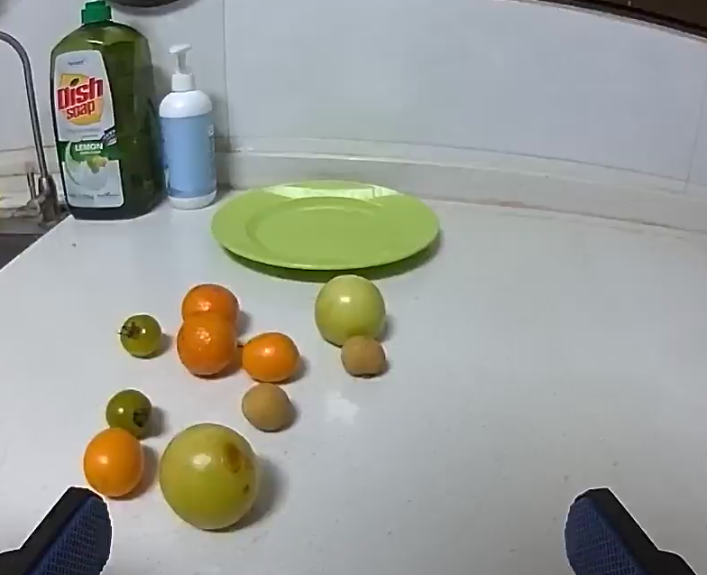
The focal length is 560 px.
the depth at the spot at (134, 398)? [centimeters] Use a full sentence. Along the camera's viewing axis, the spot at (134, 398) is 29.6 centimeters out.
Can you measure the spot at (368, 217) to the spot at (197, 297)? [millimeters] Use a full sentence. Measured point to point, the spot at (368, 217) and the spot at (197, 297) are 254 millimeters apart.
